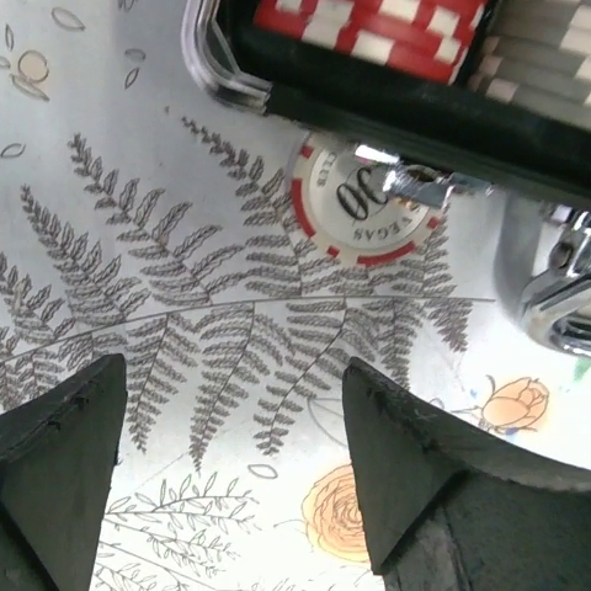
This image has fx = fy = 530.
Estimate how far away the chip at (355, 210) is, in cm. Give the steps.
Physical span: about 3.9 cm
Endpoints: (292, 163), (410, 252)
Apparent span = sqrt((410 - 292)^2 + (252 - 163)^2) = 148 px
Distance from the camera = focal length * physical span / apparent span = 530 * 3.9 / 148 = 14.0 cm
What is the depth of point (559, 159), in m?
0.098
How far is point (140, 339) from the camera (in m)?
0.152
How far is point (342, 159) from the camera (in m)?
0.133
